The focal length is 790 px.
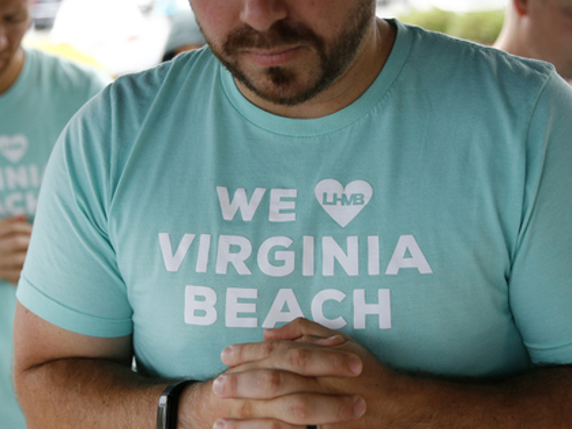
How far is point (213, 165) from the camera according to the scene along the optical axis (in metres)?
1.39

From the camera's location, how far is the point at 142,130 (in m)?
1.44

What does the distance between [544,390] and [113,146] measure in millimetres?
850

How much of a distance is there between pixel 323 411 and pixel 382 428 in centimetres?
12

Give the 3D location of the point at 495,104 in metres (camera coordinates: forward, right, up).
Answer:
(1.34, 0.35, 0.19)

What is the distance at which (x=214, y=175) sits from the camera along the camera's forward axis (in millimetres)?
1386

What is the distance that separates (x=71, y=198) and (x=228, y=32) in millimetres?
414

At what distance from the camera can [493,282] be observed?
4.29 feet

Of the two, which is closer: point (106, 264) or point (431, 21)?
point (106, 264)

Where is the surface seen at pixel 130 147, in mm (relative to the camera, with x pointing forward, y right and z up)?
(1436, -284, 122)

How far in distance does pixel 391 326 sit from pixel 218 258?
0.31 metres

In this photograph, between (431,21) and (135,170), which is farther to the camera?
(431,21)

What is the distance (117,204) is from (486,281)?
65cm

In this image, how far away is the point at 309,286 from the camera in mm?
1315

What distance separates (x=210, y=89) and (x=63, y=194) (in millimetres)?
333

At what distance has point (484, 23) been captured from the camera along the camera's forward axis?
12.3 m

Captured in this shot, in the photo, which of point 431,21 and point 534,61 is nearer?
point 534,61

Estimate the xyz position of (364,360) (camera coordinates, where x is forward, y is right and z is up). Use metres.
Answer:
(1.22, 0.12, -0.22)

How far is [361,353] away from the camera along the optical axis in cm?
123

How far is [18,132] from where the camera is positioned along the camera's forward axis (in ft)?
8.39

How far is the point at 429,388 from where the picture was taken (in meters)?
1.25
